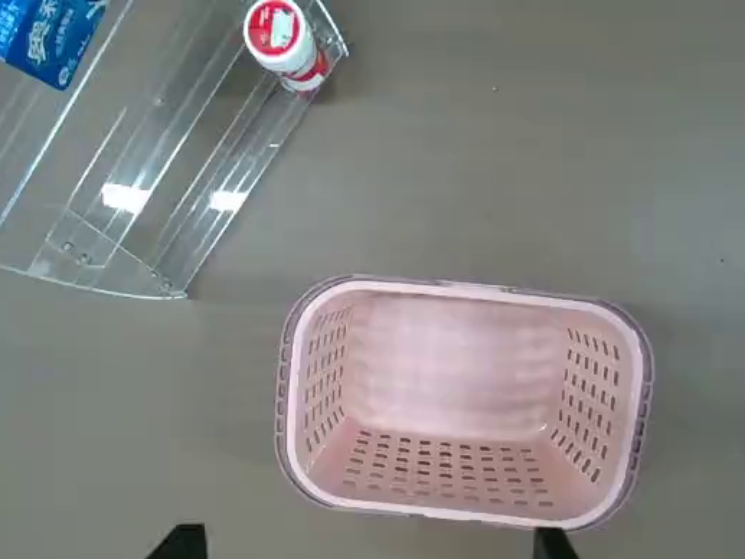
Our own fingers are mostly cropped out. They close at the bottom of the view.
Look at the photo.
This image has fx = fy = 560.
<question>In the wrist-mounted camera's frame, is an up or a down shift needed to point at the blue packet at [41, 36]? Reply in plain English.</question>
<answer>Judging by the wrist camera, the tool tip reaches alignment with the blue packet at [41, 36] by moving up.</answer>
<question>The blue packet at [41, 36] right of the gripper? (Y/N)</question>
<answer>N</answer>
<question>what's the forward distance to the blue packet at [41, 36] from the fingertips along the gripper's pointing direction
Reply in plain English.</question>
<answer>To be level with the blue packet at [41, 36], the gripper must still advance 22.7 centimetres.</answer>
